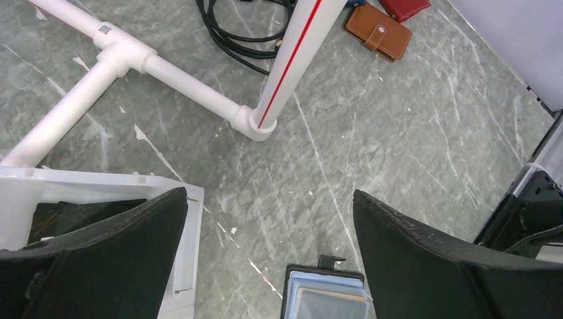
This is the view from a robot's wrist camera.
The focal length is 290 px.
camera range to the white tray at (100, 180) (centimeters) = 25.3
camera range to the point at (194, 111) (centimeters) = 37.2
camera range to the point at (52, 105) (centimeters) = 33.1
camera range to the point at (444, 251) (centimeters) = 7.2
